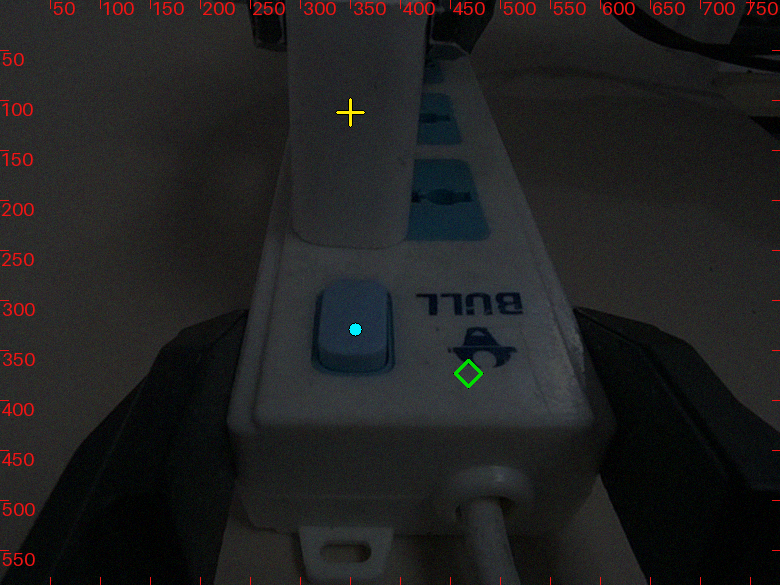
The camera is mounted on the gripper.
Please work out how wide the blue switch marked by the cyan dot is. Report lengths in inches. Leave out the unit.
0.5
